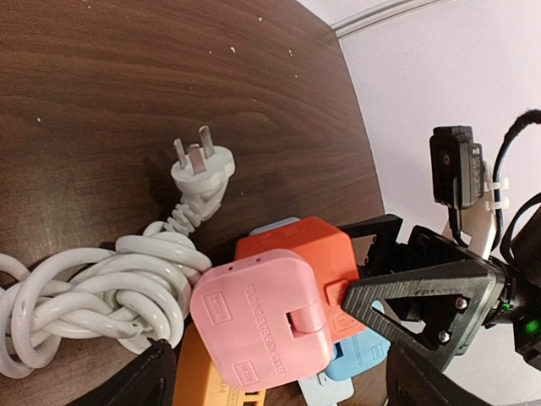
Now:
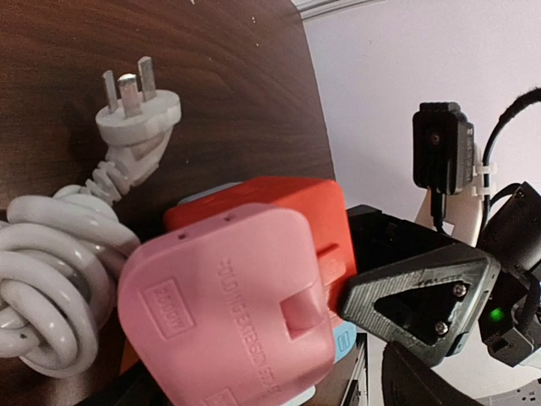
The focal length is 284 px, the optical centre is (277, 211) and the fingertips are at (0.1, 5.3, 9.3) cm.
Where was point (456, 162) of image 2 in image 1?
[460, 181]
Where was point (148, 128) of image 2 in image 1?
[212, 182]
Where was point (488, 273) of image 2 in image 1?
[490, 288]
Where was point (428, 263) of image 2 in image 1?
[427, 277]
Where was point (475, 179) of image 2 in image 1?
[487, 194]
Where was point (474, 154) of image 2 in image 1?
[485, 171]
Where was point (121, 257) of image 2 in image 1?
[198, 273]
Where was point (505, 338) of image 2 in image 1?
[536, 348]
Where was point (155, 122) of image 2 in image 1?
[217, 177]
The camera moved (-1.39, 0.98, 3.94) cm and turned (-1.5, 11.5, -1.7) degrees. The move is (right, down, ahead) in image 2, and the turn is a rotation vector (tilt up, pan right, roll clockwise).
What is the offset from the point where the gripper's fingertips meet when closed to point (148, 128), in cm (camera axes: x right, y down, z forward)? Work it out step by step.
Same point in image 1: (212, 182)
Lens distortion: too large to triangulate
Depth by eye ≈ 9.2 cm
Right of the camera ≈ -4.7 cm
Down from the camera ≈ -3.0 cm
Offset = (right, down, depth) - fingertips = (-4.7, -3.0, 9.2) - (0.1, 5.3, 9.3) = (-4.8, -8.3, -0.1) cm
Would closing now pinch that exact spot? no
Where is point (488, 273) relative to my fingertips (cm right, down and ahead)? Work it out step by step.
Same point in image 1: (490, 288)
Lens distortion: significant, but it mostly cancels in the depth
Without the rotation = (490, 288) rotated by (1.5, -11.5, 1.7) degrees = (409, 277)
Parallax in x = 409 - 488 = -79 px
Pixels from centre = 409 - 277 = 132 px
Depth = (focal length · move right - pixels from centre · move ahead) / parallax = (284 · (-1.39) - 132 · 3.94) / (-79) = (-394.76 - 520.08) / (-79) = -914.84 / (-79) = 11.6 cm
Right of the camera ≈ 10.8 cm
Down from the camera ≈ 3.2 cm
Offset = (right, down, depth) - fingertips = (10.8, 3.2, 11.6) - (0.1, 5.3, 9.3) = (10.7, -2.1, 2.3) cm
Would closing now pinch that exact spot? no
